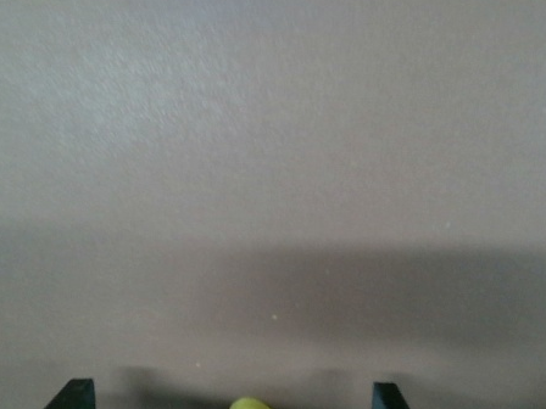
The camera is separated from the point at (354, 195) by 158mm.
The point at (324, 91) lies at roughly 158mm from the camera.
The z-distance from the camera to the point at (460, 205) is 156mm.
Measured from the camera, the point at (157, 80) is 162mm away.
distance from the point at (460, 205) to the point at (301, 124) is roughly 59mm
